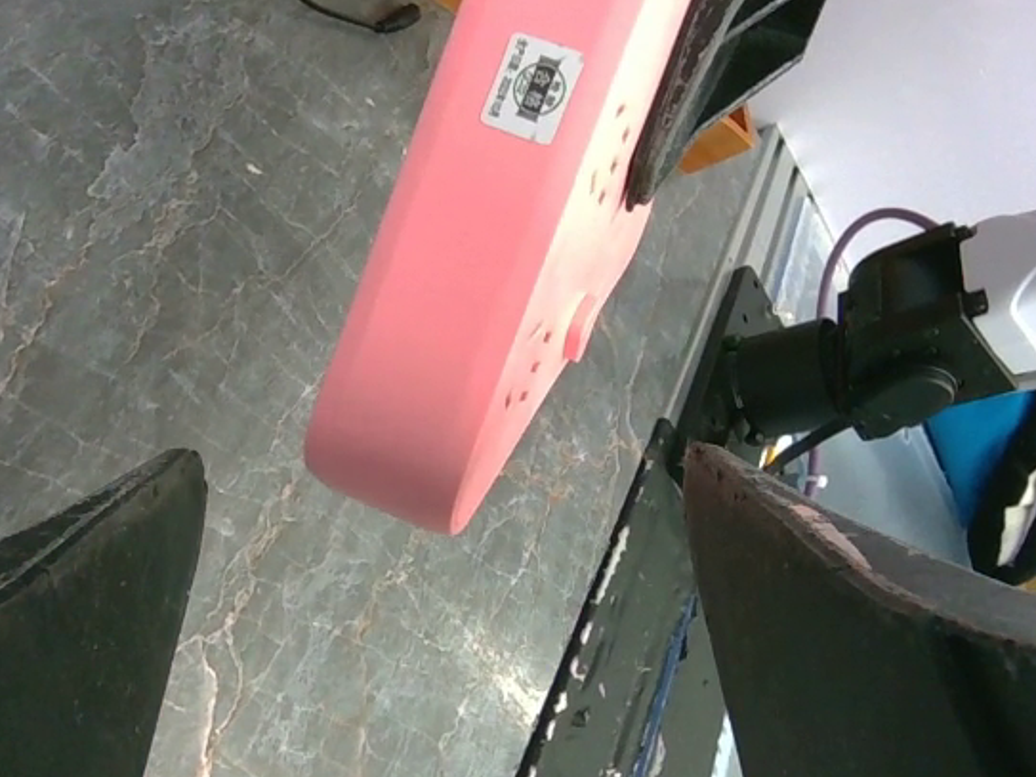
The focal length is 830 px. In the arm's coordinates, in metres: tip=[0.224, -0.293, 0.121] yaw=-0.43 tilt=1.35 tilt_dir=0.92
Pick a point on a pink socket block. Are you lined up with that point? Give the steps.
Pink socket block: at (508, 235)
Spot straight below the gripper: (440, 464)
Offset right in the picture ~ -0.011 m, ignoring height (the point only appears right of the landing spot because of the viewpoint)
Offset up in the picture ~ 0.031 m
Picture right, in the arm's axes = (cos(yaw), sin(yaw)) = (cos(-0.43), sin(-0.43)) = (0.909, -0.417)
Picture up, in the arm's axes = (-sin(yaw), cos(yaw)) = (0.417, 0.909)
Move = offset right * picture right + offset up * picture up = -0.011 * (0.909, -0.417) + 0.031 * (0.417, 0.909) = (0.003, 0.033) m
Goal = tip + move = (0.224, -0.293) + (0.003, 0.033) = (0.227, -0.260) m
Distance to move = sqrt(0.003**2 + 0.033**2) = 0.033 m
Lined up (within 0.02 m)? 0.033 >= 0.02, so no
